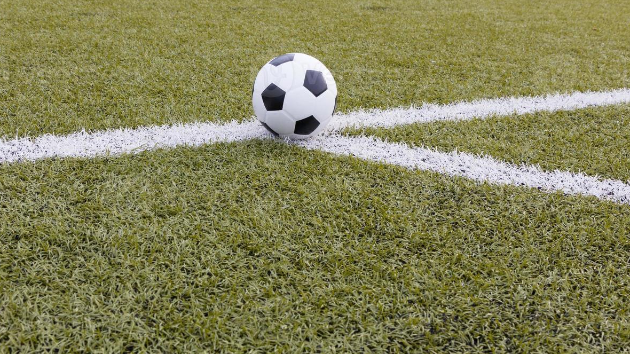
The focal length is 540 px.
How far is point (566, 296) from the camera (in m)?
1.022
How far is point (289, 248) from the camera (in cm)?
109.5
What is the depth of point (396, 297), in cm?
100.5
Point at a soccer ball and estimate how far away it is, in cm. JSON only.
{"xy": [294, 96], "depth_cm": 134.5}
